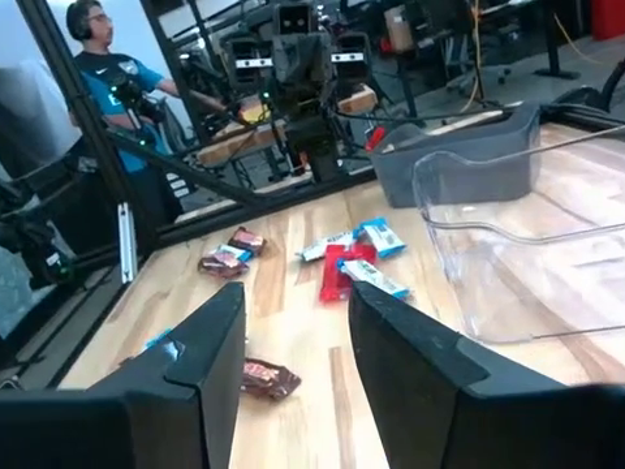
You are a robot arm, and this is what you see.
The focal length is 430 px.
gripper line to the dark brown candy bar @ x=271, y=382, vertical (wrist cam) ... Down 17.6 cm
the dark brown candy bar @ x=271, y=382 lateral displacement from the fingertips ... Left 0.7 cm
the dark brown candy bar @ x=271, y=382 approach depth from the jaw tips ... 18.0 cm
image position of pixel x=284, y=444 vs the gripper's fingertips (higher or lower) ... Lower
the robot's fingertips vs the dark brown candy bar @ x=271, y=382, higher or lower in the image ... Higher
